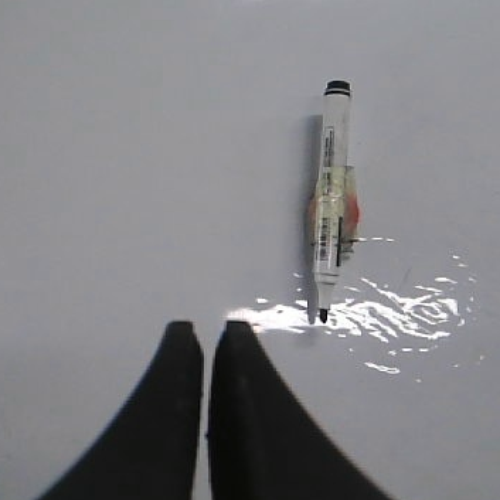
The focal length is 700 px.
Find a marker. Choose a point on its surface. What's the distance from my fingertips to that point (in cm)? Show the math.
Where the fingertips would meet: at (206, 371), depth ~ 11.6 cm
Marker: at (336, 116), depth ~ 39.9 cm
Forward = object depth - fingertip depth = 39.9 - 11.6 = 28.3 cm
Right of the fingertips ~ 7.3 cm
Down from the fingertips ~ -6.5 cm
Straight-line distance = sqrt(forward**2 + right**2 + down**2) = sqrt(28.3**2 + 7.3**2 + (-6.5)**2) = 29.9 cm
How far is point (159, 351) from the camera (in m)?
0.099
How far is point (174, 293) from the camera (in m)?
0.398
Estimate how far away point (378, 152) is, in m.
0.424
